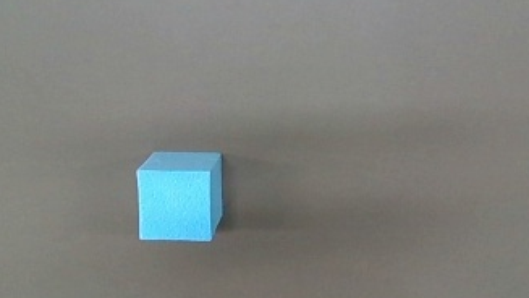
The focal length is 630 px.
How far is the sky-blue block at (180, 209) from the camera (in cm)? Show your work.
Actual span ≈ 7.4 cm
Edges: (180, 153), (180, 240)
Span in the image = 240 − 153 = 87 px
Depth = focal length × actual span / span in the image = 630 × 7.4 / 87 = 53.6 cm
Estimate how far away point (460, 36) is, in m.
0.532
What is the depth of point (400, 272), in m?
0.577
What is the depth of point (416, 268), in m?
0.576
